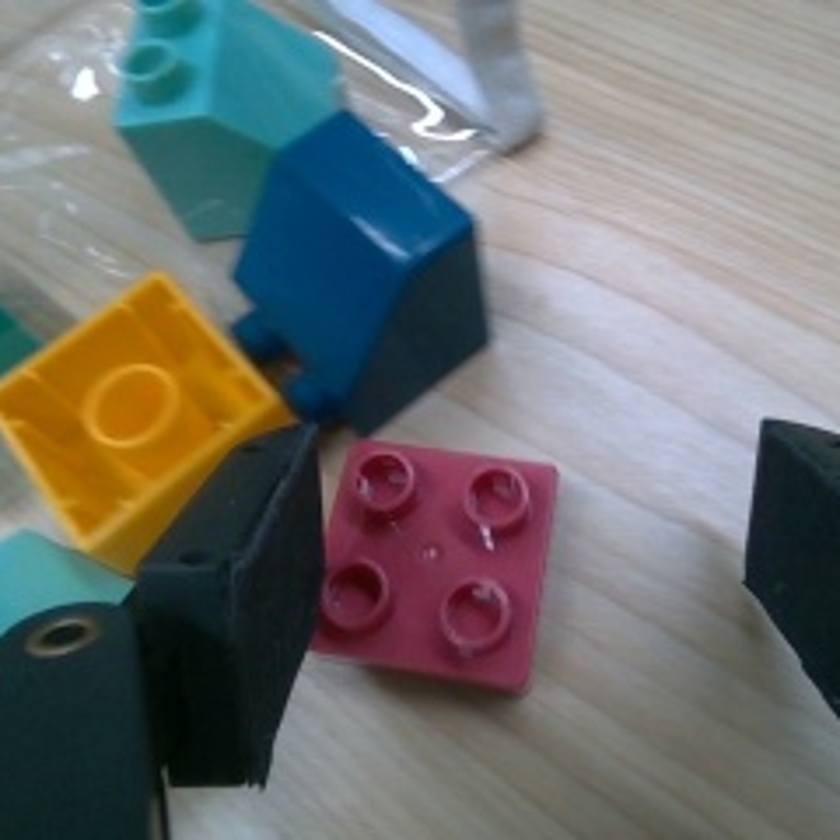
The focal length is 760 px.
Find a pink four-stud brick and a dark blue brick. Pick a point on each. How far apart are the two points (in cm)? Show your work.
Pink four-stud brick: pixel (439, 568), depth ≈ 10.4 cm
Dark blue brick: pixel (369, 264), depth ≈ 10.4 cm
Gap across the image ≈ 4.3 cm
Depth gap = 10.4 − 10.4 = 0.0 cm
Total distance = √(gap across the image² + depth gap²) = √(4.3² + 0.0²) = 4.3 cm
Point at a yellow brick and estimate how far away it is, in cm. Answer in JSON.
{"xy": [124, 411], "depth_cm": 10.8}
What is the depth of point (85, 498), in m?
0.10
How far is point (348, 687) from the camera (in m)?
0.11
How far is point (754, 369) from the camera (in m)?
0.12
